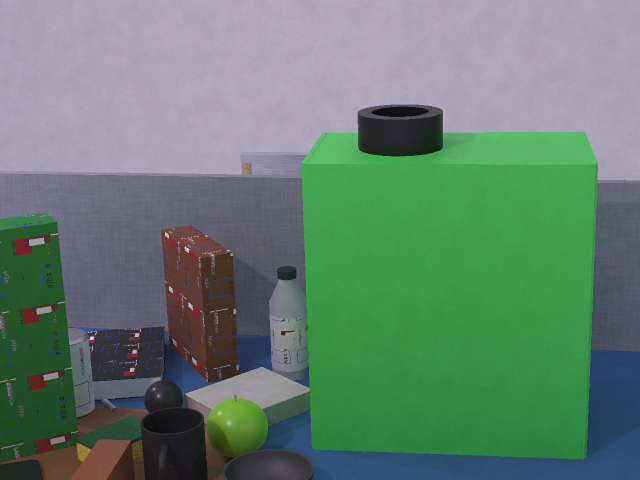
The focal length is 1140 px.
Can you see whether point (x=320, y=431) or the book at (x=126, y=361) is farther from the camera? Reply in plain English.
I'd go with the book at (x=126, y=361).

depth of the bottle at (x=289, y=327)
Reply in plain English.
About 176 cm from the camera.

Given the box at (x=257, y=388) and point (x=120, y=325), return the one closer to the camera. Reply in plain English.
Looks like the box at (x=257, y=388).

